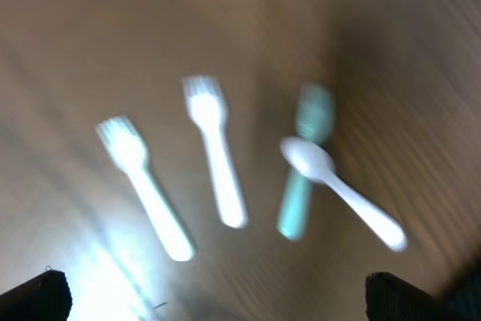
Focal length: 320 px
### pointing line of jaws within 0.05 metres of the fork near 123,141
Nope

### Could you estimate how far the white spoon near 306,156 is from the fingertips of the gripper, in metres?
The gap is 0.258 metres.

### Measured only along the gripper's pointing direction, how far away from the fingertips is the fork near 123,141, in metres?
0.239 metres forward.

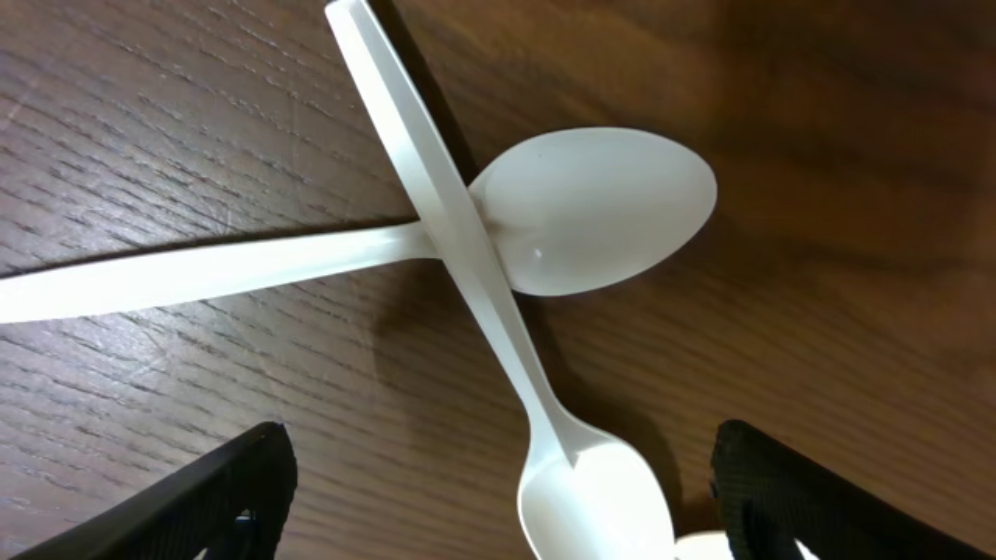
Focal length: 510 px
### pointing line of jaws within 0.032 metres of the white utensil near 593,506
Nope

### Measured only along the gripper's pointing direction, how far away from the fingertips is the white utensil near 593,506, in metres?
0.028 metres forward.

